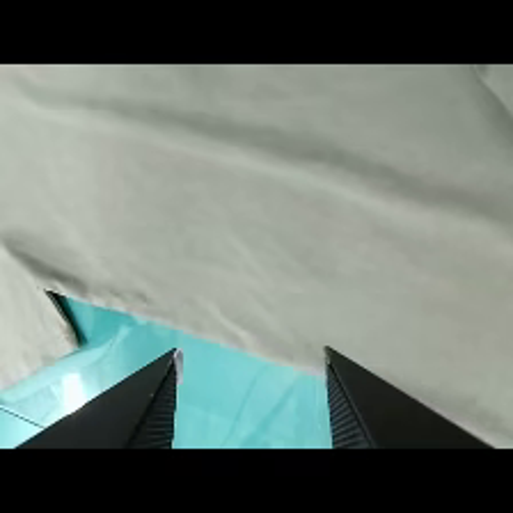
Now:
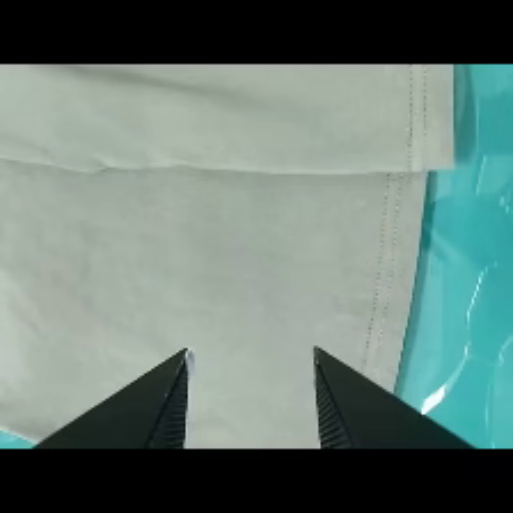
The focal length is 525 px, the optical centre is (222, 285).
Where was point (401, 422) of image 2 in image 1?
on the gripper
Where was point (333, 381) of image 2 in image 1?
on the gripper
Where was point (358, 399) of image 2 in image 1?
on the gripper
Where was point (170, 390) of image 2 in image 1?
on the gripper
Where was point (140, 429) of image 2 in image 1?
on the gripper
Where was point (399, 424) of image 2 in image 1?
on the gripper
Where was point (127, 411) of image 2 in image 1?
on the gripper
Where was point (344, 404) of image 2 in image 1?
on the gripper
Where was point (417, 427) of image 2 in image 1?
on the gripper
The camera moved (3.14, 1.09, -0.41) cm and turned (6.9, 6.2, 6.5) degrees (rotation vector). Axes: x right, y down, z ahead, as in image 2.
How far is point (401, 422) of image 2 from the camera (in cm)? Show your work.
Same point in image 1: it moves with the camera, so can't triangulate
Estimated depth ~ 11.3 cm
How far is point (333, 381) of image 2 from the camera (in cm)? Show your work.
Same point in image 1: it moves with the camera, so can't triangulate
Estimated depth ~ 14.1 cm
